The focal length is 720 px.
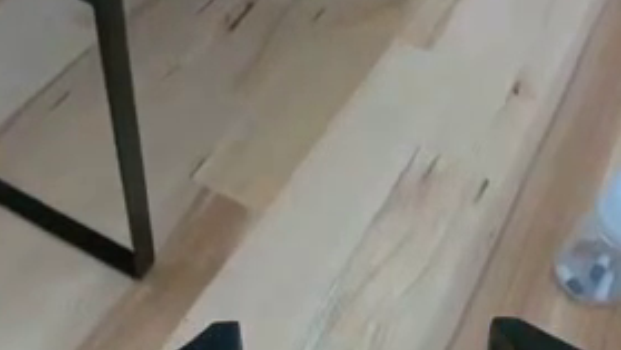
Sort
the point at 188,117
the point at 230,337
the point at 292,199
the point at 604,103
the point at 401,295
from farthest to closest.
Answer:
the point at 604,103 > the point at 188,117 > the point at 292,199 > the point at 401,295 > the point at 230,337

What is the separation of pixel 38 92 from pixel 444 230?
0.211 meters

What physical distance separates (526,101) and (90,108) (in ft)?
0.757

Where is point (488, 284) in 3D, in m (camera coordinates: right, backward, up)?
(0.079, -0.319, -0.049)

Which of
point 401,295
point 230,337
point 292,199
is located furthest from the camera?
point 292,199

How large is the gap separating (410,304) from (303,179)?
80mm

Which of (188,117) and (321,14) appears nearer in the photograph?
(188,117)

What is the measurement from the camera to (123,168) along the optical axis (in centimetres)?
24.7

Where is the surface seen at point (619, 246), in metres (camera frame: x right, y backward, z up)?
(0.123, -0.287, -0.029)

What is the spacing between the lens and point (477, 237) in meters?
0.335

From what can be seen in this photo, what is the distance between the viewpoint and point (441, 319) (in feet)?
1.000

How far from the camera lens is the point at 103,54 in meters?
0.209

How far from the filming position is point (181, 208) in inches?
12.87

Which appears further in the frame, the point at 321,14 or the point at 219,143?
the point at 321,14

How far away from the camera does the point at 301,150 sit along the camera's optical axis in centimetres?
35.8

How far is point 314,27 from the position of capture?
0.419 m

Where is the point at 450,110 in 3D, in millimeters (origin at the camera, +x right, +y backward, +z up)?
(74, -387, 34)

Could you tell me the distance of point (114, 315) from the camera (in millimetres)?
289

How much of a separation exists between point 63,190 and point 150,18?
127mm

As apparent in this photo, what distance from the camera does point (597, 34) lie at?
0.444m

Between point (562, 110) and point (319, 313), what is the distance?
188mm

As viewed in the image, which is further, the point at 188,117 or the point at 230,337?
the point at 188,117

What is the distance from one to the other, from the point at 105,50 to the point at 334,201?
0.156 meters
